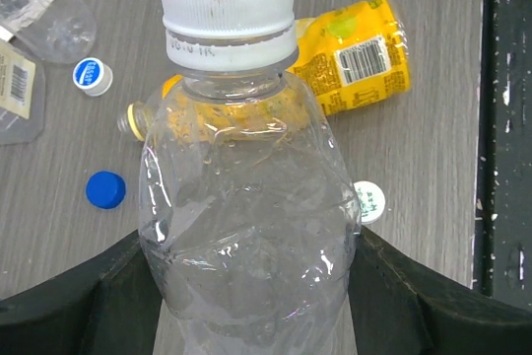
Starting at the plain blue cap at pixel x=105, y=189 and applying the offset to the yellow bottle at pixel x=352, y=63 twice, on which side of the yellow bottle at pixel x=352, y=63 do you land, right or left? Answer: Right.
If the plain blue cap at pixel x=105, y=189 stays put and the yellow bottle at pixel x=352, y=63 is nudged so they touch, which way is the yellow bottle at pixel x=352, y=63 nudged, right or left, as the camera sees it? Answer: Left.
